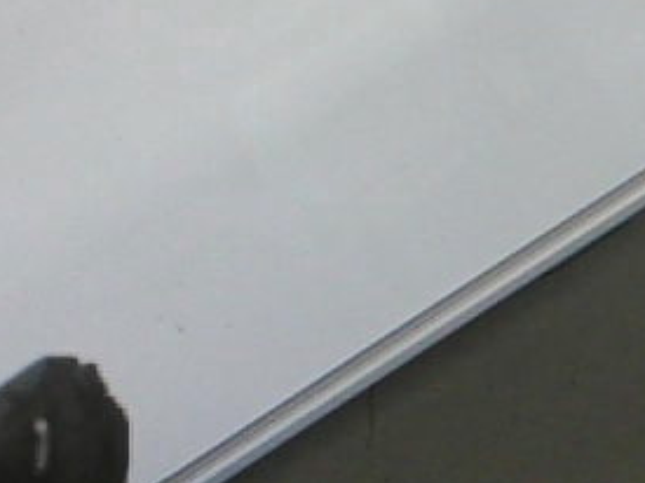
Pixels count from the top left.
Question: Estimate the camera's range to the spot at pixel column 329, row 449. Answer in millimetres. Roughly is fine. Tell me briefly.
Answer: 1123 millimetres or so.

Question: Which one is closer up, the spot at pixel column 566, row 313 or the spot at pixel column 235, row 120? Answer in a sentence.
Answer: The closer one is the spot at pixel column 235, row 120.

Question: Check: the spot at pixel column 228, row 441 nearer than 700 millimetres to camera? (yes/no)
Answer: yes

